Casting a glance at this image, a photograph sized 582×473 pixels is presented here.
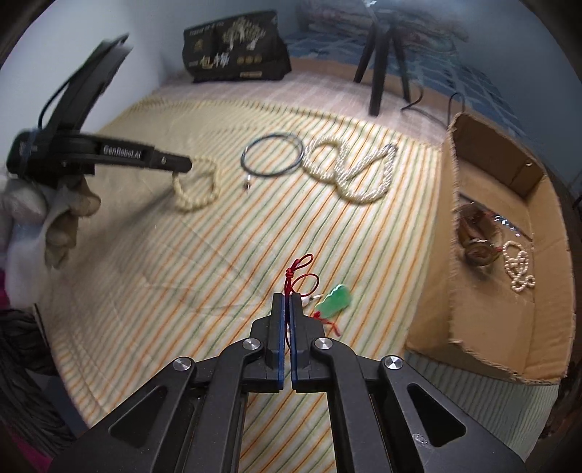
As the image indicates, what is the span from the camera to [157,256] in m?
0.187

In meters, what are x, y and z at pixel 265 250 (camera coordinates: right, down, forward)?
(-0.017, 0.007, 0.179)

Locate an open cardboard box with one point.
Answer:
(509, 255)

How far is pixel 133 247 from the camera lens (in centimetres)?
19.5

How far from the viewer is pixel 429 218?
17.8cm

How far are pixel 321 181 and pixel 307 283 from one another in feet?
0.334

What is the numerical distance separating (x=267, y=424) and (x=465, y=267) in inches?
7.87

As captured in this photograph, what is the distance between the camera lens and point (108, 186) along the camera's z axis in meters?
0.249

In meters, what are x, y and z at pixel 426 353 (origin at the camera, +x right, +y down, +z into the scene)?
(0.092, 0.074, 0.113)

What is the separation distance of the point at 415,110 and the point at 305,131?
0.208 meters

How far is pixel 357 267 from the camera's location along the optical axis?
0.541 feet

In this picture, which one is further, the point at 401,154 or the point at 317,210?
the point at 401,154

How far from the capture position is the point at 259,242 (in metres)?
0.183

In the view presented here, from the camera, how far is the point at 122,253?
0.637ft

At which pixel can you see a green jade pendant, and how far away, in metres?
(335, 302), 0.149 metres

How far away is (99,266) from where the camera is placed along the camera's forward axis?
190 millimetres

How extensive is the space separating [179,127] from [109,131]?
24.5 cm

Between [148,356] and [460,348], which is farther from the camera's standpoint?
[148,356]

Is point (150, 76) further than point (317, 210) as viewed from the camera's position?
Yes
